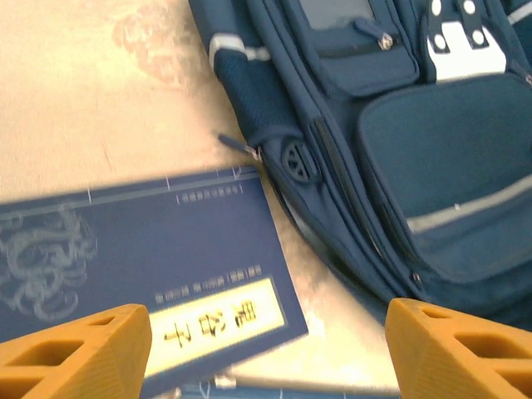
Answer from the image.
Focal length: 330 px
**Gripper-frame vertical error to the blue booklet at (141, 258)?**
Down 0.050 m

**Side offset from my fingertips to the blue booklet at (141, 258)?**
Left 0.077 m

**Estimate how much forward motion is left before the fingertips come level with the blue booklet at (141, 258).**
~0.094 m

